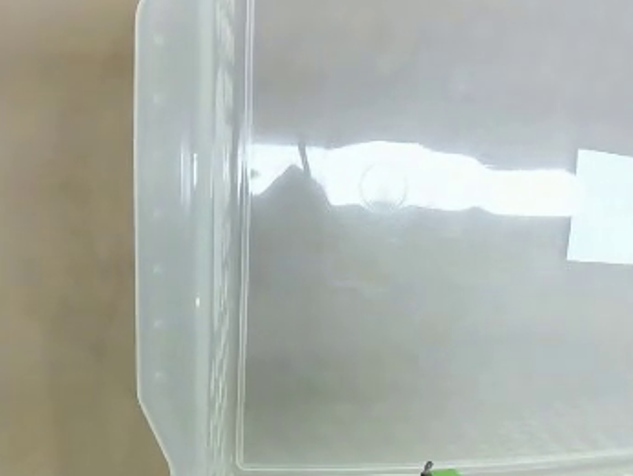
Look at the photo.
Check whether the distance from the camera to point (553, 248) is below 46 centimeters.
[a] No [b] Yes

[b]

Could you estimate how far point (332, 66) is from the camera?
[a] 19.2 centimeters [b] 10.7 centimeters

[a]

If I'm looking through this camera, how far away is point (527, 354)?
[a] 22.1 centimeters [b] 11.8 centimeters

[a]

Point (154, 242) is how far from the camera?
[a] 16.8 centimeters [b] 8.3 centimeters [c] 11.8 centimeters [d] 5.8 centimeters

[c]

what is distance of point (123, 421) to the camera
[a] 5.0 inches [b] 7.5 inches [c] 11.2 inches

[b]

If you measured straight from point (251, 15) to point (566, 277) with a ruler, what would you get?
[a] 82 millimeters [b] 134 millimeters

[b]

